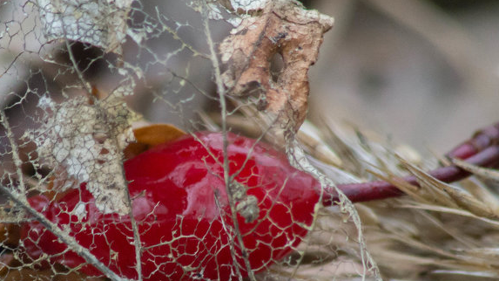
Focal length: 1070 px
what is distance of the red berry at (186, 214) to the camera
Give it in meters. Number only.
0.067
From the camera, how far is pixel (250, 163) (meters)? Number only.
0.069
What's the distance from my viewpoint to pixel (384, 247) (meters)? Number only.
0.083
Say the depth of pixel (320, 259). Give it in meters. Number only.
0.075
Roughly how far is pixel (320, 259) from the red berry at (186, 214) in the actual scene (meters)? Number only.
0.013
If I'm looking through this camera, how far away is pixel (183, 236) (meters)? Number only.
0.067
